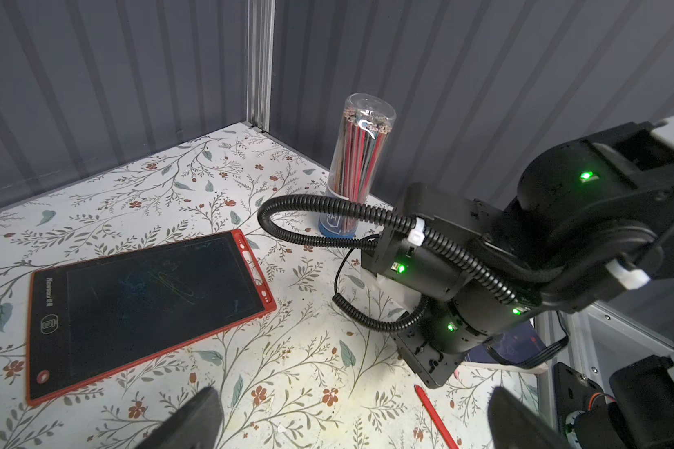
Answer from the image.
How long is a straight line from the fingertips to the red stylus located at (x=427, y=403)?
roughly 10.8 inches

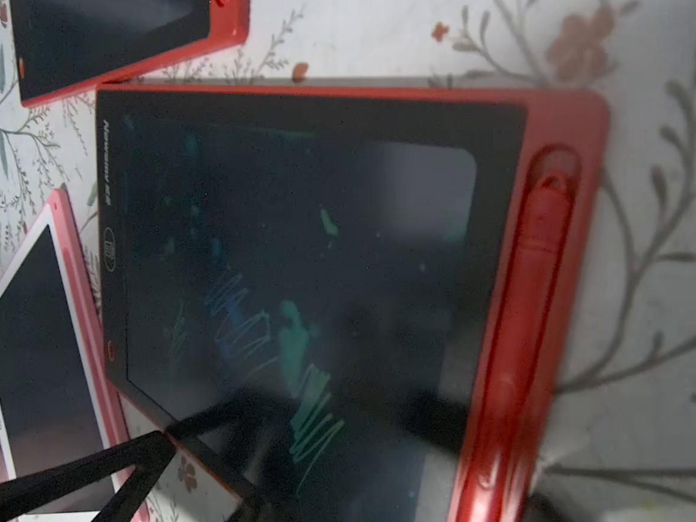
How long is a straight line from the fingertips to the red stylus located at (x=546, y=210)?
roughly 2.9 inches

